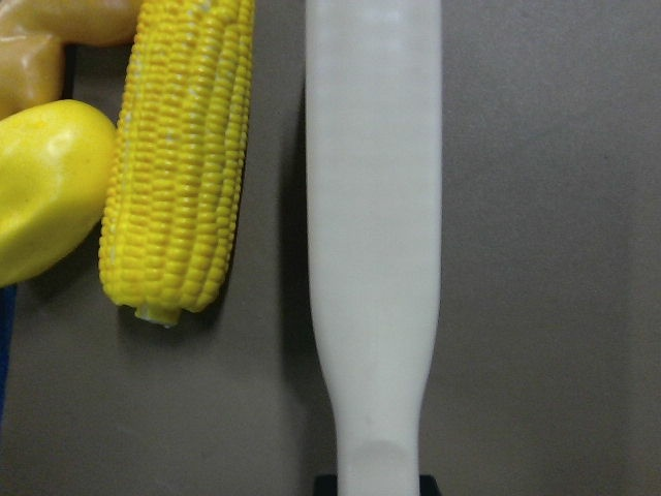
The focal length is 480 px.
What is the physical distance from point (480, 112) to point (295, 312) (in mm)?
120

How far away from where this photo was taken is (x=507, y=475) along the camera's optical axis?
20.4 cm

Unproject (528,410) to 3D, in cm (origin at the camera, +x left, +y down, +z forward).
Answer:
(-8.4, 7.0, 20.3)

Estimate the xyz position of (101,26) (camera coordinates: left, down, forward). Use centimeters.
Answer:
(9.8, -9.3, 20.2)

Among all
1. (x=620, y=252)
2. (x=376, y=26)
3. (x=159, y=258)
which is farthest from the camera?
(x=620, y=252)

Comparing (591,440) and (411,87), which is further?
(591,440)

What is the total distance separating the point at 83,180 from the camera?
0.621 feet

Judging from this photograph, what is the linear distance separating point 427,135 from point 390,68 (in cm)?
1.6

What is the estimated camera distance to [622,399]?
19.8 cm

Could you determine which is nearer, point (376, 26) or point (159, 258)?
point (376, 26)

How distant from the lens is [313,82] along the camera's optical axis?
0.345 ft

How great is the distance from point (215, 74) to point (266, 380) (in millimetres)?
133

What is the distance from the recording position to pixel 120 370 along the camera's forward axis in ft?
0.75

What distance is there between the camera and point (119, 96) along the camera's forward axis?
0.745 ft

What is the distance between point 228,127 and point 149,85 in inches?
1.25

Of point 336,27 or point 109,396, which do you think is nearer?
point 336,27

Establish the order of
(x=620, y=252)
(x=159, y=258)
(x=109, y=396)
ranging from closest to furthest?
1. (x=159, y=258)
2. (x=620, y=252)
3. (x=109, y=396)

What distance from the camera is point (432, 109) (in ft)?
0.34

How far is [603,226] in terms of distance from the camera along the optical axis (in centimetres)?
19.9

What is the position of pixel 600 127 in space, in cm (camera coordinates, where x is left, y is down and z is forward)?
(-11.2, -5.0, 19.9)

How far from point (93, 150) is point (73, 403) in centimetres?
12.6

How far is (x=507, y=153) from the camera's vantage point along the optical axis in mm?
204

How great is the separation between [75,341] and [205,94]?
14.0cm
